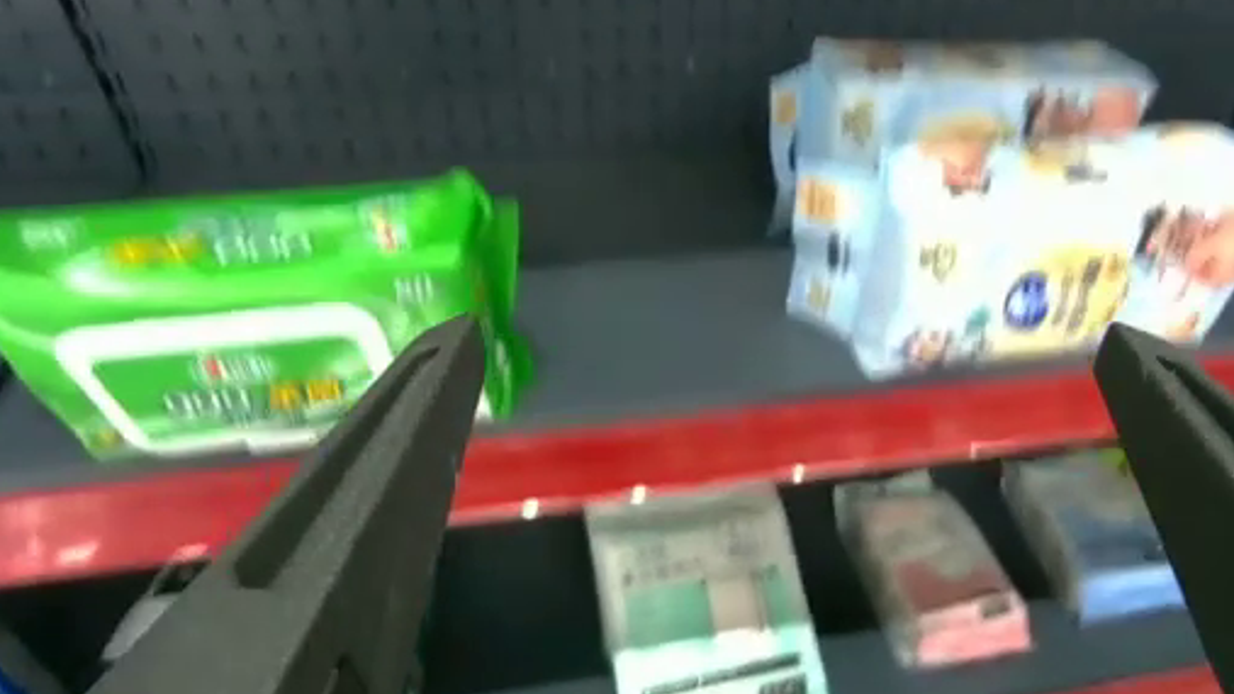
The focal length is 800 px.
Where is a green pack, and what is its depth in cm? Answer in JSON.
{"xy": [239, 334], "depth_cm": 30.4}
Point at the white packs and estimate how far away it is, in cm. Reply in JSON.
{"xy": [1030, 237], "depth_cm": 38.3}
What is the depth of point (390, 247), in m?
0.32
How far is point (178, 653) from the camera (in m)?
0.07
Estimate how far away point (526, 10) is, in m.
0.52
